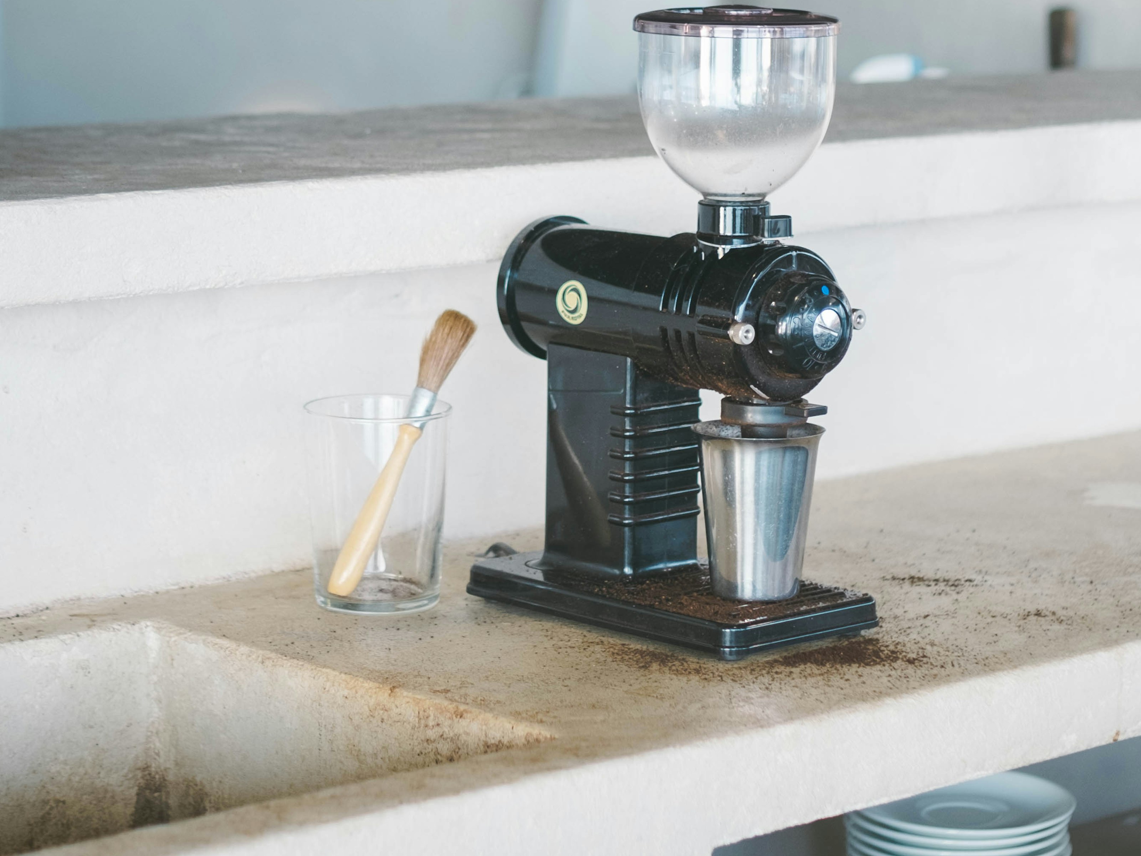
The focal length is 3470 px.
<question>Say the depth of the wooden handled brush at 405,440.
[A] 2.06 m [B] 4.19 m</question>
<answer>A</answer>
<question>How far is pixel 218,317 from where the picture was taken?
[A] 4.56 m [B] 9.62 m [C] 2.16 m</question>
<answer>C</answer>
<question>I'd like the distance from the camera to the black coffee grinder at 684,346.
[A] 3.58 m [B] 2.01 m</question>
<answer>B</answer>
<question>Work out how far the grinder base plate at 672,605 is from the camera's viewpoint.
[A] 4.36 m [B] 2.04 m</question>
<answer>B</answer>
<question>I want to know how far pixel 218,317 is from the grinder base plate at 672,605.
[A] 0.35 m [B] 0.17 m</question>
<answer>A</answer>
